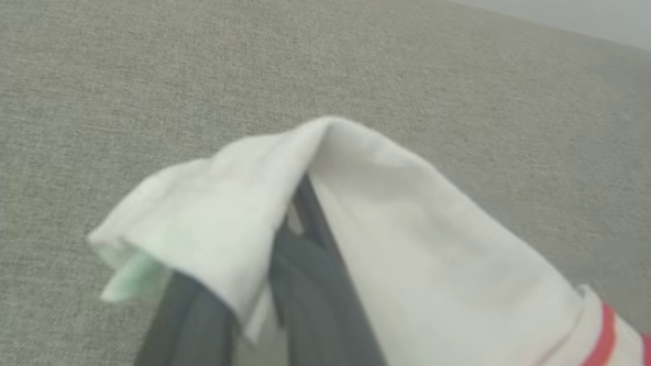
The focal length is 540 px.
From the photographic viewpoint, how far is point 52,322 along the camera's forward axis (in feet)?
0.522

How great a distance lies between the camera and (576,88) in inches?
14.21

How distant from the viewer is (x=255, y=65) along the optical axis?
0.270 meters

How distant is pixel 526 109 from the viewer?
0.319m

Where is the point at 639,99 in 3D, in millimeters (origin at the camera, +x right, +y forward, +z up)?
(217, 380, 59)

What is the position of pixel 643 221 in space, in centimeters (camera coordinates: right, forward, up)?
(15.8, 28.1, -1.8)

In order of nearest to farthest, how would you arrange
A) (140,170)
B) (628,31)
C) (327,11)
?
(140,170) → (327,11) → (628,31)

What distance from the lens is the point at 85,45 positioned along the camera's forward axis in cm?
24.3

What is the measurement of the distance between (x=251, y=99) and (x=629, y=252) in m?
0.189

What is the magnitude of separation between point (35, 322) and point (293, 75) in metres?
0.166

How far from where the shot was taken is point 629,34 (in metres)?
0.692

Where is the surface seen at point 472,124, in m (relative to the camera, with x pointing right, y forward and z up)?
(0.078, 0.292, 0.032)

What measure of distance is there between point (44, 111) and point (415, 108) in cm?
17.9

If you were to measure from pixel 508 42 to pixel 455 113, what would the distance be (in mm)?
133

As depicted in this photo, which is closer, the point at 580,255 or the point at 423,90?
the point at 580,255

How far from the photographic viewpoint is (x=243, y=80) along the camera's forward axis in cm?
25.9

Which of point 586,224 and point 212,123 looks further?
point 586,224

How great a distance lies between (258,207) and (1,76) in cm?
19.2

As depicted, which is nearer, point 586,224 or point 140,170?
point 140,170

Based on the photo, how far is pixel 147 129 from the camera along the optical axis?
22.0 centimetres

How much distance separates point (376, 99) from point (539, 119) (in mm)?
102

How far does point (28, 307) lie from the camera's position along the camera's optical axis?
0.160 m

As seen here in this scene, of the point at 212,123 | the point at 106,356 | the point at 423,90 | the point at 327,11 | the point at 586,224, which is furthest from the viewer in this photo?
the point at 327,11
